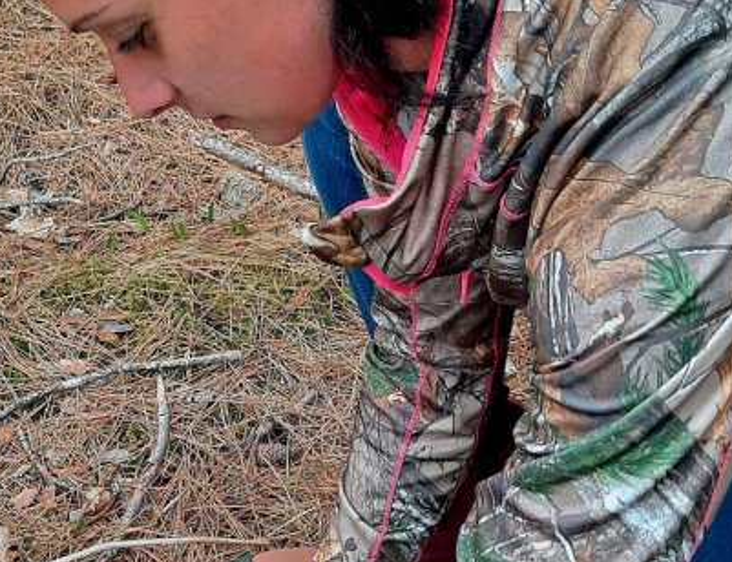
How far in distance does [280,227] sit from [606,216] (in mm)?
1724

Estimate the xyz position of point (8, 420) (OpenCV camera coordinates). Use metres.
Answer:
(-0.61, 0.24, 2.22)

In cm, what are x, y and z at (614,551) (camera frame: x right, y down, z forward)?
(19, 21, 101)

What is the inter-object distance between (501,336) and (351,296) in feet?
3.00

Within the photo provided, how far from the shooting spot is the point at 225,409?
7.40 feet

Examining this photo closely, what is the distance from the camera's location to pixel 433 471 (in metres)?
1.66

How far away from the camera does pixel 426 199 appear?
1.24 meters

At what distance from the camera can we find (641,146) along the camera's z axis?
1024 millimetres

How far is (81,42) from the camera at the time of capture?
3271 millimetres

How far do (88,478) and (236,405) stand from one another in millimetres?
297

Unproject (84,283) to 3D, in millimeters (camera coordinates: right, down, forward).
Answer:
(-534, 5, 2510)

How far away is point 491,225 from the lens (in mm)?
1251

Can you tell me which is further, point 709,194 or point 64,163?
point 64,163

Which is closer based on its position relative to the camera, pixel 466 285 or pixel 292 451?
pixel 466 285

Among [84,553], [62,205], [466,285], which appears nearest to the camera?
[466,285]

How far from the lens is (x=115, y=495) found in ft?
6.90

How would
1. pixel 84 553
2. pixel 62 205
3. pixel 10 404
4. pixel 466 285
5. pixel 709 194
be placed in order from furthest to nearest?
1. pixel 62 205
2. pixel 10 404
3. pixel 84 553
4. pixel 466 285
5. pixel 709 194

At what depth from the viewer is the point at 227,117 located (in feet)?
3.98

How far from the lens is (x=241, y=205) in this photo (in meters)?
2.78

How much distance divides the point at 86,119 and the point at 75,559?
1.37 m

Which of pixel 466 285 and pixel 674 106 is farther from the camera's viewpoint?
pixel 466 285

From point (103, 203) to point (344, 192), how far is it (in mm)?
1084

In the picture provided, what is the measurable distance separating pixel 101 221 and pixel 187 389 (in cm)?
57
